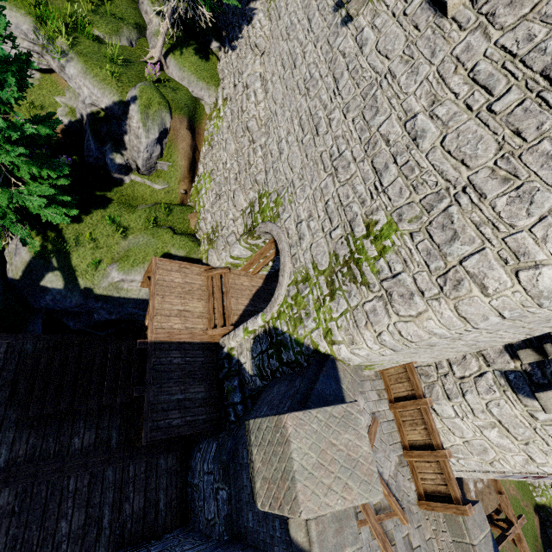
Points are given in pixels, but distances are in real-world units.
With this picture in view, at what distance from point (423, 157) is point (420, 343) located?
3481 millimetres

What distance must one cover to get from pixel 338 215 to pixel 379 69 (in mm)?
3378

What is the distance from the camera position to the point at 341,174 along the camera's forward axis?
6.81 meters

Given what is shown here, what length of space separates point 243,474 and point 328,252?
537 cm

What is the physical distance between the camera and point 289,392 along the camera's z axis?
6586 mm

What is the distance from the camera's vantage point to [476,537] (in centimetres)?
627

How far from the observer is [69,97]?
1130 centimetres

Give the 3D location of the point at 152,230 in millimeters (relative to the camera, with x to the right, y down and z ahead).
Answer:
(-5259, -1924, 11727)

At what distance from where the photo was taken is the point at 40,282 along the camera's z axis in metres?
10.4

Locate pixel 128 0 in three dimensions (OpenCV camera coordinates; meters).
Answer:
(-7.09, -13.28, 13.30)

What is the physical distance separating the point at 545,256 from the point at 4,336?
42.7 feet

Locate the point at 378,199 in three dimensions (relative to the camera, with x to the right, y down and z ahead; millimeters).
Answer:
(2147, -1603, 5797)

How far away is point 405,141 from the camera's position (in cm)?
547

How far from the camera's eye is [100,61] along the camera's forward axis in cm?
1055

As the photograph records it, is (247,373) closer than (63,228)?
Yes

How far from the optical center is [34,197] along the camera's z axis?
8.12 meters

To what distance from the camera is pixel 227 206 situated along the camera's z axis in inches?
451

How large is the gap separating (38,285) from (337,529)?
12240 mm

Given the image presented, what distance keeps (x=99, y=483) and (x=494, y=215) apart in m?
11.8

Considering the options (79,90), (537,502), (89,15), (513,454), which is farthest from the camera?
(537,502)

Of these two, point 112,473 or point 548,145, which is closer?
point 548,145

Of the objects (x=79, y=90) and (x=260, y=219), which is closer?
(x=260, y=219)

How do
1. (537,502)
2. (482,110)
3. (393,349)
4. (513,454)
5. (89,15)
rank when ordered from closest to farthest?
(482,110) < (393,349) < (513,454) < (89,15) < (537,502)
